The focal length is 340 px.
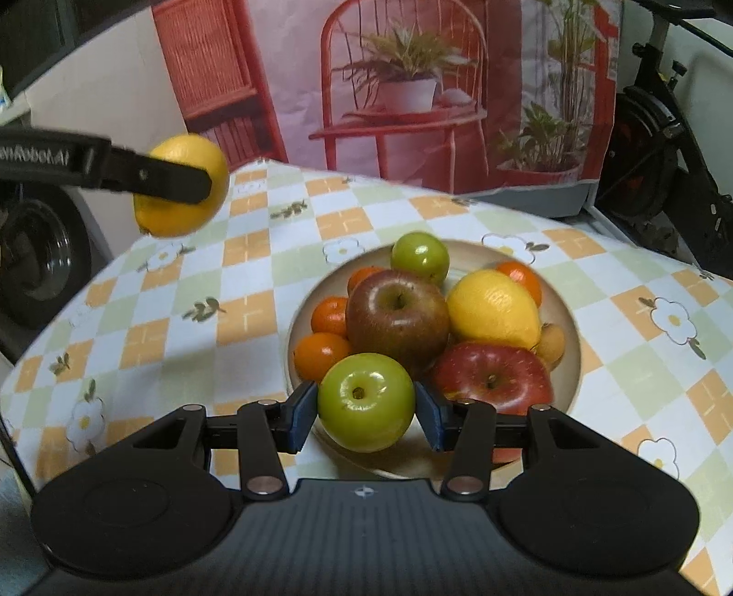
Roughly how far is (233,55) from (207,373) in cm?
68.1

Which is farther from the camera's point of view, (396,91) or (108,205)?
(108,205)

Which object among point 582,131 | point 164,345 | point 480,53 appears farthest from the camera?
point 582,131

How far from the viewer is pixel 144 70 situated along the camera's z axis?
713 mm

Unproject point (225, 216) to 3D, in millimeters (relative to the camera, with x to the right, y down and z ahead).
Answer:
(-189, -117, 426)

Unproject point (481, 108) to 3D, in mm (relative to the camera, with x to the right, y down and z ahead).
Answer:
(306, -508, 754)

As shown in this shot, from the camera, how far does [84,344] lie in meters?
0.287

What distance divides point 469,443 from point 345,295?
0.664ft

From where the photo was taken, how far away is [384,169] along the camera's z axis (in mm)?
839

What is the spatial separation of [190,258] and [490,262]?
0.325 metres

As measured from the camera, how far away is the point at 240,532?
0.138 ft

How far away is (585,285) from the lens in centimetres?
25.9

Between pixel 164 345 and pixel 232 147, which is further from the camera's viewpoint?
pixel 232 147

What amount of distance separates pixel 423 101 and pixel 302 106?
0.961ft

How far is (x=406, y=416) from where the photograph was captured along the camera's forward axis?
124 mm

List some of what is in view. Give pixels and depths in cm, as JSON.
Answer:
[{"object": "green apple", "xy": [367, 401], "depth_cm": 12.1}, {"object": "bowl", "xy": [568, 330], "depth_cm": 20.2}]

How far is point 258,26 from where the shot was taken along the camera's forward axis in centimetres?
52.2

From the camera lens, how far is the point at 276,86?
632 mm
